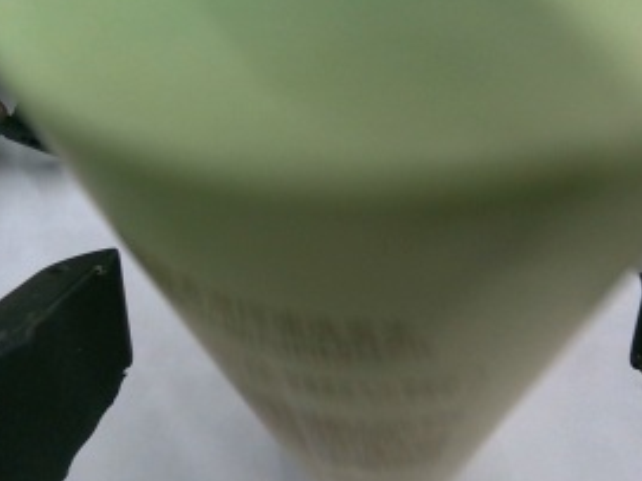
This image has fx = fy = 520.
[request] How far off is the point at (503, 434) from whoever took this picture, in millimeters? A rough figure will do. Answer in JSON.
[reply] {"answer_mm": 190}
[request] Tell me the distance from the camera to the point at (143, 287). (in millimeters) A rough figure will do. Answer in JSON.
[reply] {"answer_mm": 239}
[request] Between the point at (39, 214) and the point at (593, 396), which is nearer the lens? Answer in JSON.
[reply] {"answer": "point at (593, 396)"}
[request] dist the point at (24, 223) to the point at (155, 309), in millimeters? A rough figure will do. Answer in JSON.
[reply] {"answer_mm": 94}
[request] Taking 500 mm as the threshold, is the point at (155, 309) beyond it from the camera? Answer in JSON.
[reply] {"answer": false}
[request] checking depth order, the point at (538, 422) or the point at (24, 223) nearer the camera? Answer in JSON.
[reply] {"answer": "point at (538, 422)"}
